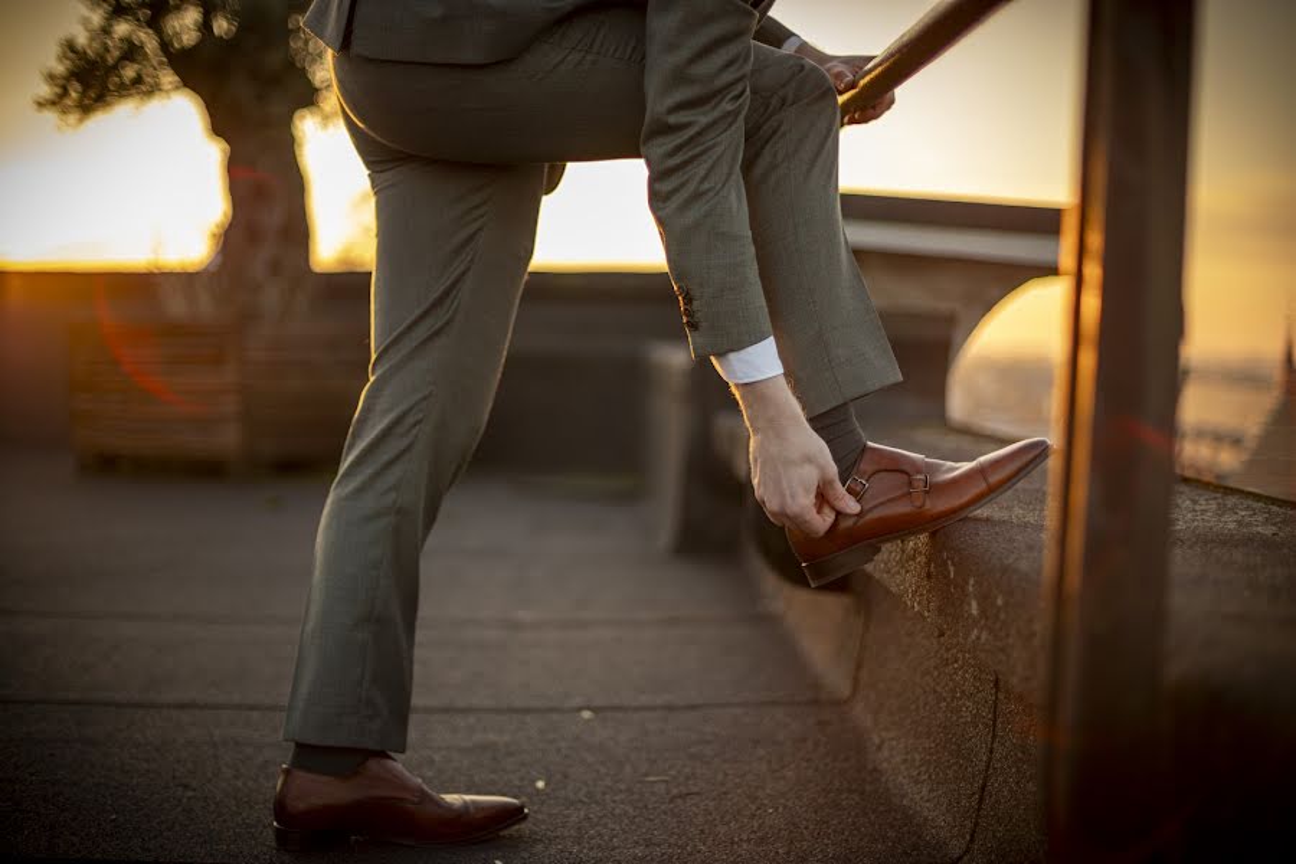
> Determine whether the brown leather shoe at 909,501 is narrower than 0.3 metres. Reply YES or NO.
YES
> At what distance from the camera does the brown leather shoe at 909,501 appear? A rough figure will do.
1.6 metres
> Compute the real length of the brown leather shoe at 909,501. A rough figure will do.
0.3 metres
